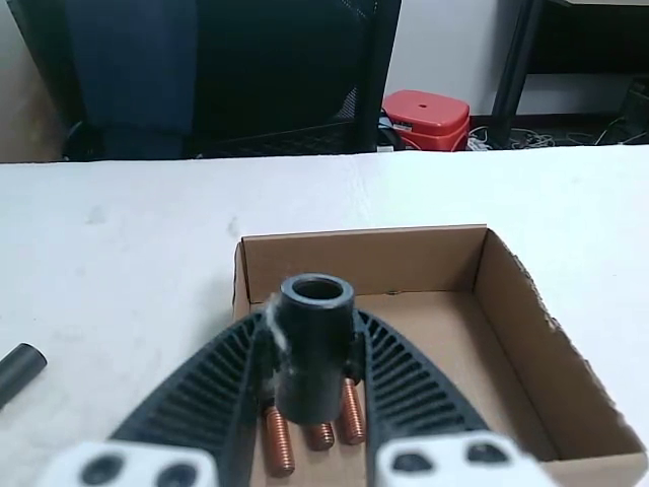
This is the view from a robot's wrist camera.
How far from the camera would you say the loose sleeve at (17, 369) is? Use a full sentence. The distance from the camera to the loose sleeve at (17, 369) is 228 mm.
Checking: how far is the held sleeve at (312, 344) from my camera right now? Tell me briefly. The depth of the held sleeve at (312, 344) is 117 mm.
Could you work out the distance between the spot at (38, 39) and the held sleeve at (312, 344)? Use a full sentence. Between the spot at (38, 39) and the held sleeve at (312, 344), the distance is 1496 mm.
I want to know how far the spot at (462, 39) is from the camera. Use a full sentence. By my estimate, the spot at (462, 39) is 1664 mm from the camera.
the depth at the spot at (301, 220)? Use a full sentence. Along the camera's viewing axis, the spot at (301, 220) is 359 mm out.
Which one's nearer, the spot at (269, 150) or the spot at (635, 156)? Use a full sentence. Between the spot at (269, 150) and the spot at (635, 156), the one more in the foreground is the spot at (635, 156).
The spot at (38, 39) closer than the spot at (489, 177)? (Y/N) N.
